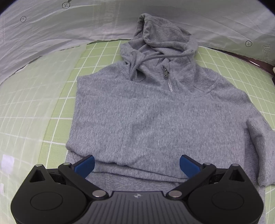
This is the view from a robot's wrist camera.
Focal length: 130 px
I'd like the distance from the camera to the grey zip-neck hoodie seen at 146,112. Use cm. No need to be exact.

Approximately 19 centimeters.

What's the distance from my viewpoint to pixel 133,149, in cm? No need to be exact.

Approximately 16 centimeters.

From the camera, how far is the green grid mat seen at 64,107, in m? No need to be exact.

Approximately 0.21 meters.

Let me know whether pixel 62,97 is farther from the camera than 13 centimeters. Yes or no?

Yes.

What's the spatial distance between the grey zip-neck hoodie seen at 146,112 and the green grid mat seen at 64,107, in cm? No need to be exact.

Approximately 15 centimeters.

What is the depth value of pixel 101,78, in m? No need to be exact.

Approximately 0.22 meters.

